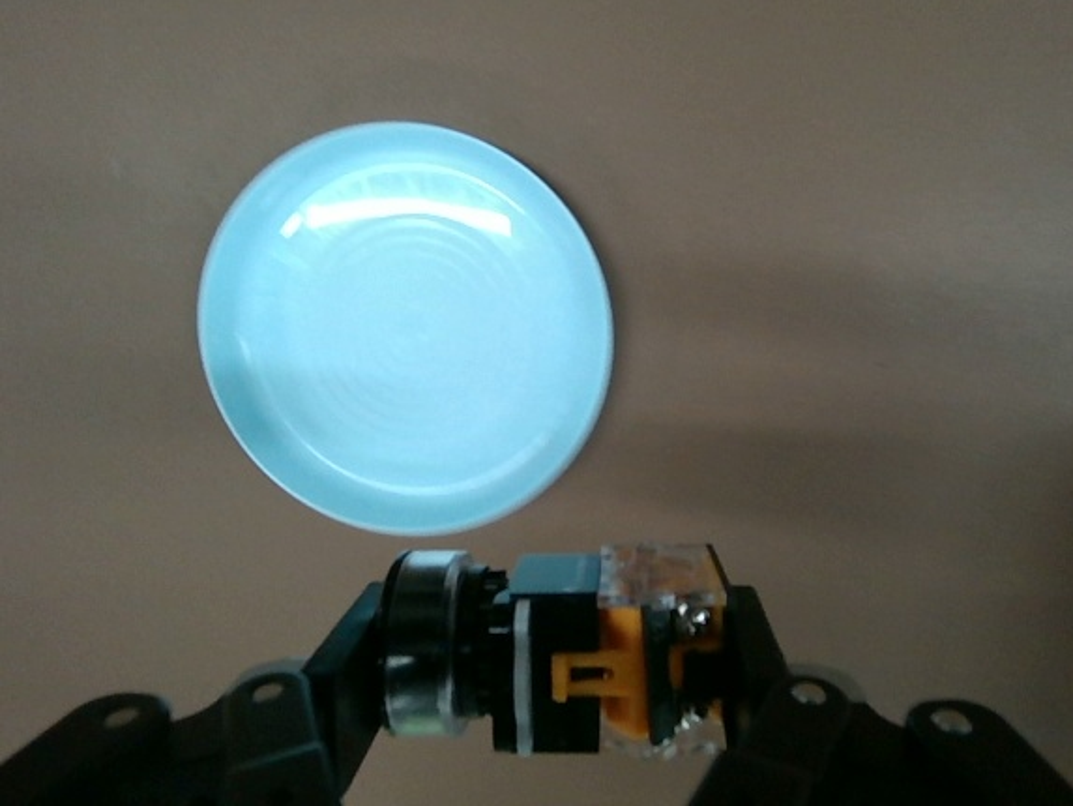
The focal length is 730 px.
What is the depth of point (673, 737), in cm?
13.0
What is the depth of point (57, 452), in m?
0.352
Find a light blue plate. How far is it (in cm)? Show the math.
Pixel: (405, 313)
Edges: (199, 328), (611, 328)
Span in pixels = 611 - 199 = 412 px
Physical span: about 18.5 cm
Distance from the camera = focal length * physical span / span in pixels = 730 * 18.5 / 412 = 32.8 cm
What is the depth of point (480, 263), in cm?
32.9
